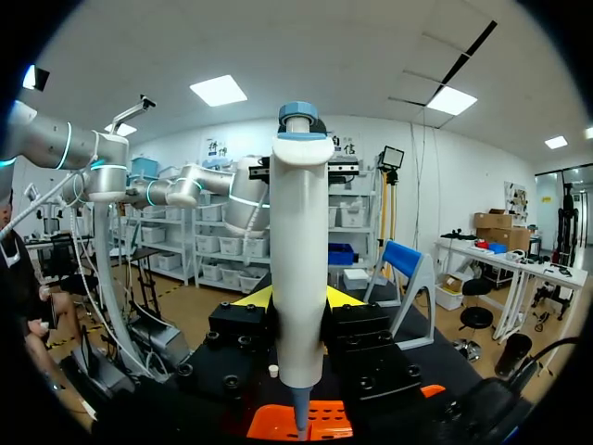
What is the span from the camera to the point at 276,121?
2802 mm

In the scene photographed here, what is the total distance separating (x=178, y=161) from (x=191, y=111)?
3.394ft

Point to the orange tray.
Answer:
[307,422]

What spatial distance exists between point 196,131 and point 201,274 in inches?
98.72

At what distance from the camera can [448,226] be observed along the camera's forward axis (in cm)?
251.1

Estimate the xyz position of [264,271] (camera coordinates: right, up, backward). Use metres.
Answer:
(-0.478, -0.724, -2.505)

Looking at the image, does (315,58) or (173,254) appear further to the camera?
(173,254)

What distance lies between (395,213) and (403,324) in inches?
84.78

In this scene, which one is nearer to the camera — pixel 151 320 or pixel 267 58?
pixel 151 320

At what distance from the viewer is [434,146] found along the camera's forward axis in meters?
2.530

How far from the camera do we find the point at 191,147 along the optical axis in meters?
2.976

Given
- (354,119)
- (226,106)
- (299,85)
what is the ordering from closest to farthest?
(299,85) < (226,106) < (354,119)

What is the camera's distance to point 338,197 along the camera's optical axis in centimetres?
252.7

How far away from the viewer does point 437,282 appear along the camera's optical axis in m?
2.401

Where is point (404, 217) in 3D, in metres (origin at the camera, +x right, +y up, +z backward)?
(1.527, -0.010, -2.588)

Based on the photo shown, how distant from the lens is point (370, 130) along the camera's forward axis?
2.638 metres

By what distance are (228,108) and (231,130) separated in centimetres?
45.2

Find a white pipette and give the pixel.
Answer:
(299, 259)

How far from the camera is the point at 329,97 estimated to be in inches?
88.14
